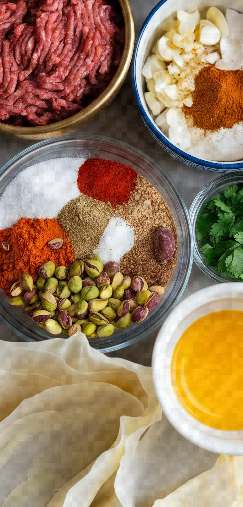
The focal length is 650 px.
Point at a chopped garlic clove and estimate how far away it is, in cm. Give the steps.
Position in the image: (218, 21)
Endpoints: (210, 7), (227, 35)
Span in the image = √((227 - 210)² + (35 - 7)²) = 33 px
Actual span ≈ 2.5 cm
Depth = focal length · actual span / span in the image = 650 · 2.5 / 33 = 49.2 cm
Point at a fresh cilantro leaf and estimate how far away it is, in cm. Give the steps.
Position in the image: (222, 225)
Endpoints: (214, 238), (231, 213)
Span in the image = √((231 - 214)² + (238 - 213)²) = 30 px
Actual span ≈ 2.3 cm
Depth = focal length · actual span / span in the image = 650 · 2.3 / 30 = 49.8 cm
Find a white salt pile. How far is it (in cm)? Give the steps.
Position in the image: (115, 240)
Endpoints: (104, 263), (125, 221)
Span in the image = √((125 - 104)² + (263 - 221)²) = 47 px
Actual span ≈ 3.5 cm
Depth = focal length · actual span / span in the image = 650 · 3.5 / 47 = 48.4 cm
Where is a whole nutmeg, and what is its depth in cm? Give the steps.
Position in the image: (163, 244)
Endpoints: (163, 227), (163, 261)
Span in the image = 261 - 227 = 34 px
Actual span ≈ 2.6 cm
Depth = focal length · actual span / span in the image = 650 · 2.6 / 34 = 49.7 cm
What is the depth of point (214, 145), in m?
0.483
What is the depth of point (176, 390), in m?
0.441
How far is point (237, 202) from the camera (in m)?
0.496
